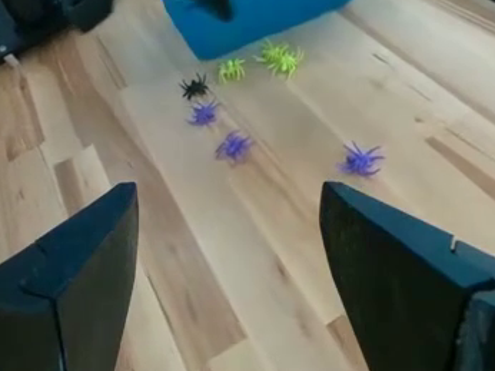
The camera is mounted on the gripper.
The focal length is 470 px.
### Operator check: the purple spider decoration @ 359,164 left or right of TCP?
right

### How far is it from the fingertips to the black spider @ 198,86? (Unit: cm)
about 34.2 cm

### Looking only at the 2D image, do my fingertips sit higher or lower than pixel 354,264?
higher

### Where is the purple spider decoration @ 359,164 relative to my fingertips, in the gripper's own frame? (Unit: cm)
right: 11.1 cm, down: 9.3 cm, forward: 21.1 cm

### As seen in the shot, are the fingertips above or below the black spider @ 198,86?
below

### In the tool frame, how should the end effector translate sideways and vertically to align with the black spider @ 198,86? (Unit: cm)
left: 0.6 cm, down: 7.0 cm

